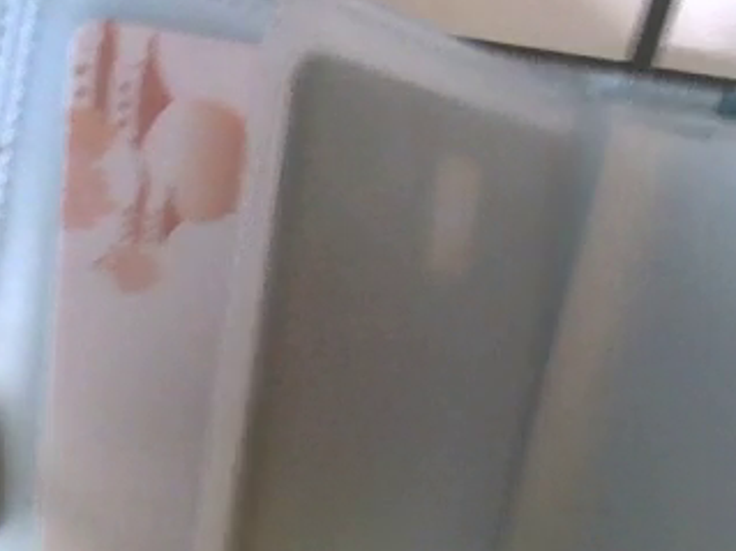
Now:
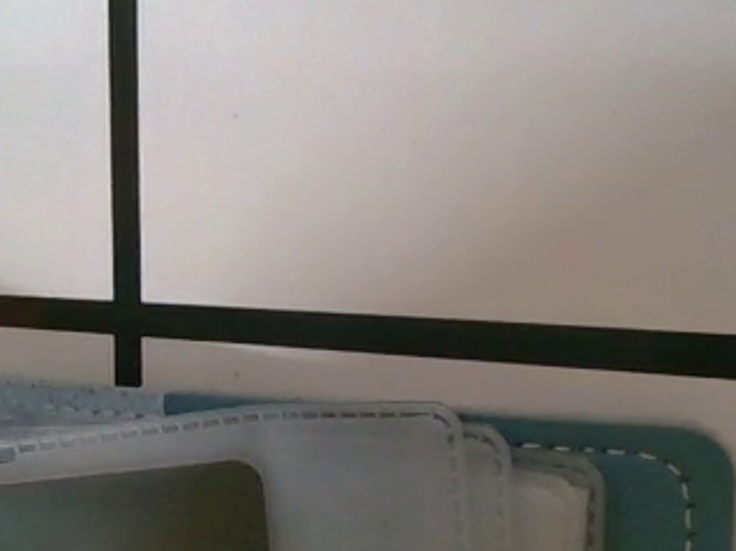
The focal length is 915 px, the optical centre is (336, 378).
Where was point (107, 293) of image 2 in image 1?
[623, 53]
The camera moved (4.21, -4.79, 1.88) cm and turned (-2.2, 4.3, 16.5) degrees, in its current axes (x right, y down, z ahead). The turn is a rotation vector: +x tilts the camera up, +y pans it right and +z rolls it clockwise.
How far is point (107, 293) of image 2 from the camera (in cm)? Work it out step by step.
In image 1: (623, 53)
Lens distortion: small
Without the rotation = (623, 53) rotated by (2.2, -4.3, -16.5) degrees = (446, -40)
Disparity in x = 446 - 107 = 339 px
Pixels from centre = 446 - 336 = 110 px
Depth = (focal length * move right - pixels from centre * move ahead) / disparity = (915 * 4.21 - 110 * 1.88) / 339 = (3852.15 - 206.8) / 339 = 3645.35 / 339 = 10.8 cm
